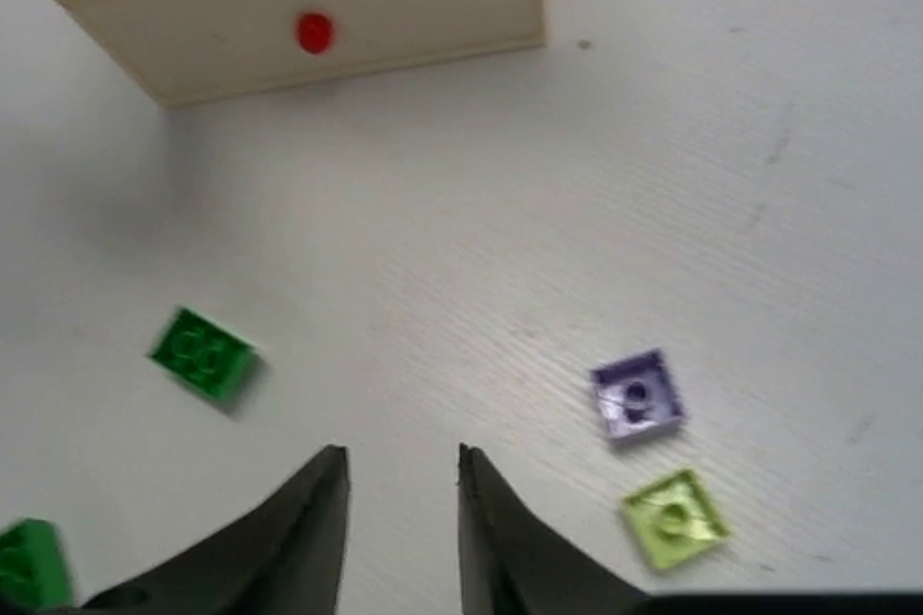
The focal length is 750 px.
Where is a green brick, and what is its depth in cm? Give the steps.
Pixel: (198, 352)
Edge pixels: (188, 382), (221, 329)
Apparent size = √((221 - 188)² + (382 - 329)²) = 62 px
True size ≈ 3.1 cm
Depth = focal length · true size / apparent size = 750 · 3.1 / 62 = 37.5 cm
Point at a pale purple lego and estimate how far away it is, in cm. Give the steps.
Pixel: (637, 393)
Edge pixels: (625, 359), (649, 437)
Apparent size = √((649 - 625)² + (437 - 359)²) = 82 px
True size ≈ 3.4 cm
Depth = focal length · true size / apparent size = 750 · 3.4 / 82 = 31.1 cm
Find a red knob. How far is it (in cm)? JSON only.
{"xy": [316, 29], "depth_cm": 36.9}
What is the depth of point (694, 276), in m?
0.34
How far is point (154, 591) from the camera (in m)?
0.08
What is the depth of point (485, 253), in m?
0.36
